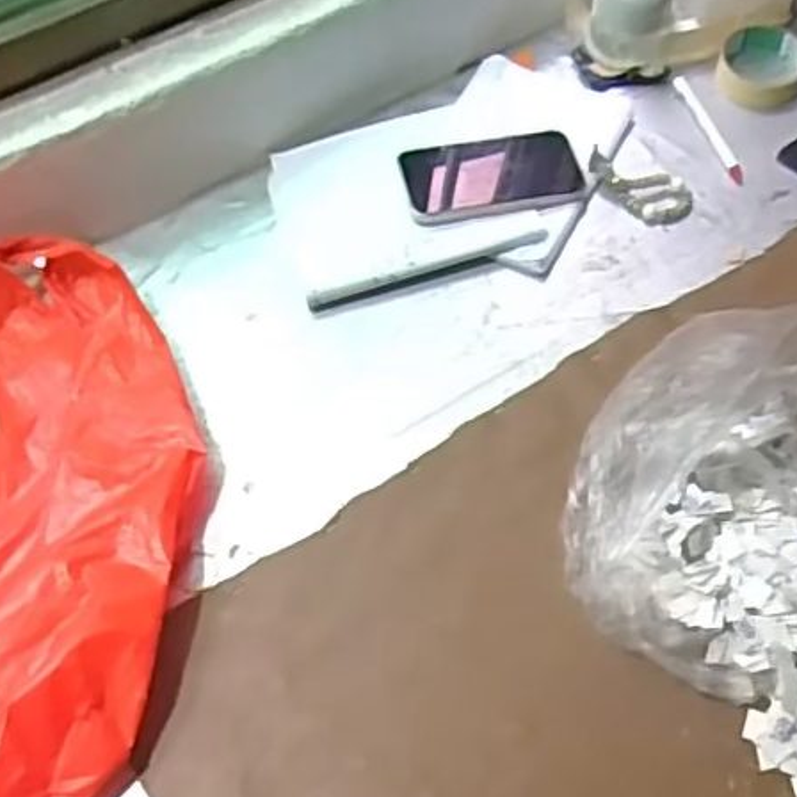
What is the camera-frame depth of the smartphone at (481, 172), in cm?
87.1
